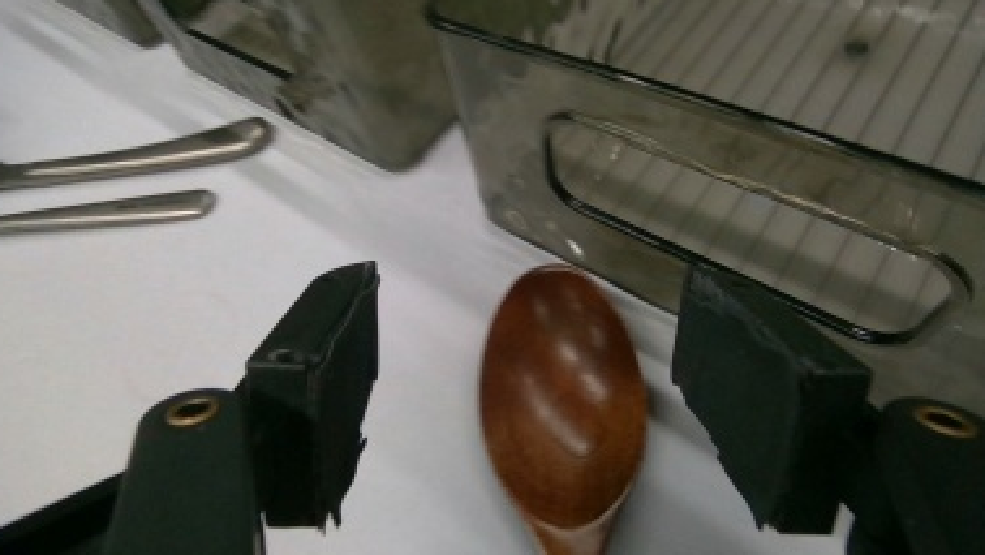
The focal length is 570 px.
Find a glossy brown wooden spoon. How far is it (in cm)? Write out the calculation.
Position in the image: (564, 405)
Edge pixels: (480, 419), (647, 419)
Size in the image = 647 − 480 = 167 px
Real size ≈ 4.1 cm
Distance = focal length × real size ÷ size in the image = 570 × 4.1 ÷ 167 = 14.0 cm
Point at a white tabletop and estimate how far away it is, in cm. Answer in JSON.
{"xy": [76, 340], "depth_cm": 19.6}
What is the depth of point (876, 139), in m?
0.18
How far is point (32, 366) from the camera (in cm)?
19.4
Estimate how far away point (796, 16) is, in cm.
21.3
